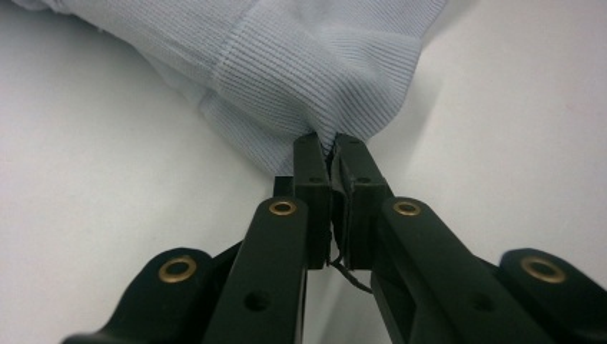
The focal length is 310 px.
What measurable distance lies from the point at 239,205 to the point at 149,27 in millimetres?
66

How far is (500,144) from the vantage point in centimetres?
12.2

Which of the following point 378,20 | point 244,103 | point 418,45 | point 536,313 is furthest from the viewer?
point 378,20

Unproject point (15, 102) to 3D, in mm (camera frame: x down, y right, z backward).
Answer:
(-31, -128, -137)

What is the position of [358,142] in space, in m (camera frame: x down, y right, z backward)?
(-0.009, 0.018, -0.099)

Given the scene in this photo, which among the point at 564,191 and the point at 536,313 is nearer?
the point at 536,313

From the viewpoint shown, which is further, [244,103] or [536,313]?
[244,103]

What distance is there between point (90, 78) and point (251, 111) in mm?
93

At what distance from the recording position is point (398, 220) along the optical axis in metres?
0.07

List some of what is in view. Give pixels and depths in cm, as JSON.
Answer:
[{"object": "garment", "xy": [301, 65], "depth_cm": 9.3}]

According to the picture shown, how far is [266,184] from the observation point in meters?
0.11

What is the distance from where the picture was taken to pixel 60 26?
0.16 m

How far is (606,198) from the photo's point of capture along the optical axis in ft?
0.36

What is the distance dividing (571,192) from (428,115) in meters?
0.06

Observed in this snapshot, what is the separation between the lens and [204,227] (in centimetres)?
11.1

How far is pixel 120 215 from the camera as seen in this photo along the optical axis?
0.11 m

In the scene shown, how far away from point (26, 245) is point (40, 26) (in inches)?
4.54

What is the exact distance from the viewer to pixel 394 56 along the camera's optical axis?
118 millimetres
